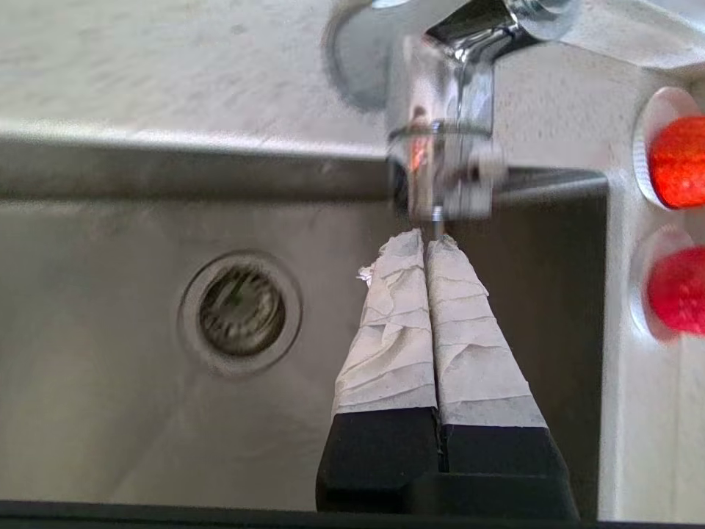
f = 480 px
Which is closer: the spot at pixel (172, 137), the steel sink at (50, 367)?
The spot at pixel (172, 137).
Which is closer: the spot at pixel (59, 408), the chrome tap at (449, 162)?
The chrome tap at (449, 162).
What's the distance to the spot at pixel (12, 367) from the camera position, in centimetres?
37.1 centimetres.
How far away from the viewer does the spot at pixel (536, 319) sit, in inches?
18.2 inches.
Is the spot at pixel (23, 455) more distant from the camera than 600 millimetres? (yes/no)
No.
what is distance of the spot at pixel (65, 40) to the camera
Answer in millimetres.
199 millimetres.
